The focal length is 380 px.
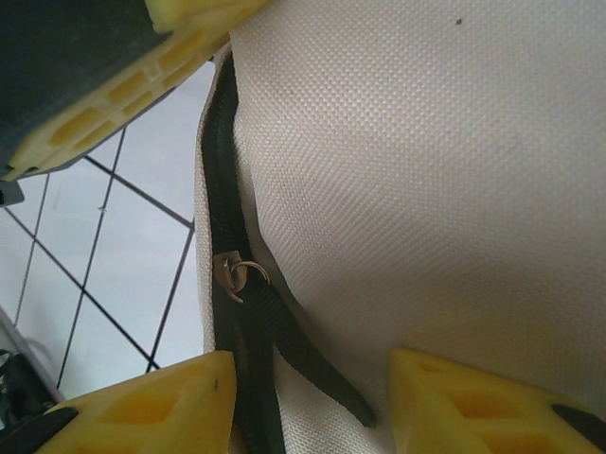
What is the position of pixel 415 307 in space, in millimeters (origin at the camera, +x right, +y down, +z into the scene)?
(24, 17, 81)

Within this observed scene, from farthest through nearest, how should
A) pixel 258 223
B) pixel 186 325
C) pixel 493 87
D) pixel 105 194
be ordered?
1. pixel 105 194
2. pixel 186 325
3. pixel 258 223
4. pixel 493 87

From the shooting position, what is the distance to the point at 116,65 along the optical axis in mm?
52

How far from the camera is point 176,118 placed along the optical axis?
24.3 centimetres

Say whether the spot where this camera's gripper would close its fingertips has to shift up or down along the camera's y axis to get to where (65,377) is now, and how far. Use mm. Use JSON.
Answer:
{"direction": "down", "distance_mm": 92}

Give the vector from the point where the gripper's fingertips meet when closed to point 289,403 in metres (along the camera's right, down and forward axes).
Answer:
(-0.006, 0.014, 0.012)

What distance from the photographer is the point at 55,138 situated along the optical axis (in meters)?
0.061

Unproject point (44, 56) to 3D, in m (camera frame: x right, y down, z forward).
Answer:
(-0.033, -0.023, 0.048)

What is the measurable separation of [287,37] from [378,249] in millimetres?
46

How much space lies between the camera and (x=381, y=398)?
9.7cm

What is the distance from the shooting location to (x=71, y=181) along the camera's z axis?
0.317 m

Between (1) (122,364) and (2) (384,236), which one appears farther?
(1) (122,364)

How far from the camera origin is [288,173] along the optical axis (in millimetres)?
79

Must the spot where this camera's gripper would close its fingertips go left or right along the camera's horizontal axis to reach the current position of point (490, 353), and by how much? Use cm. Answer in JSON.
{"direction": "right", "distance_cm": 3.8}

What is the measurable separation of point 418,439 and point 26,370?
0.403 meters

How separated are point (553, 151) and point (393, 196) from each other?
27 millimetres

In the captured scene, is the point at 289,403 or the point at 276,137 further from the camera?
the point at 289,403

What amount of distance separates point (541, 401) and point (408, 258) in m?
0.033

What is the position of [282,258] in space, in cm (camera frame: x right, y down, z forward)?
(-0.5, 0.7, 9.1)

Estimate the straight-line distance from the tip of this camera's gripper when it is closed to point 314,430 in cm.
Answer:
2.3

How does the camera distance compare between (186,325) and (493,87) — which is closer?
(493,87)

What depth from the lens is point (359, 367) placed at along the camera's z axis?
3.85 inches

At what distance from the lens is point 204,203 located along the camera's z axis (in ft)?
0.302

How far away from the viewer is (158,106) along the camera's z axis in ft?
0.832

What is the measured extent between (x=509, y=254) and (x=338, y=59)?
48 millimetres

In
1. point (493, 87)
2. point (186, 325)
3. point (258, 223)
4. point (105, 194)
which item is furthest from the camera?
point (105, 194)
